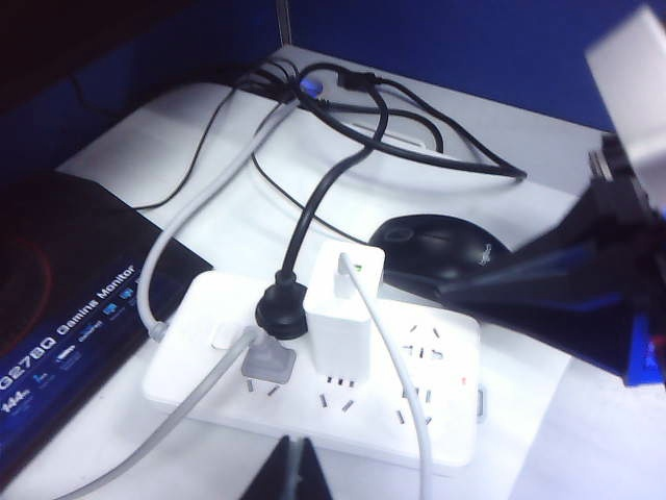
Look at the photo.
The side offset from the fingertips to the small white charger block at (342, 328) works out to 9 mm to the right.
The lateral move that lines the hand up with the flat white power strip at (447, 431) is 63 mm to the right.
The camera is separated from the flat white power strip at (447, 431) by 245 mm.
Only counting the approach direction, the small white charger block at (342, 328) is forward of the fingertip plane by 107 mm.
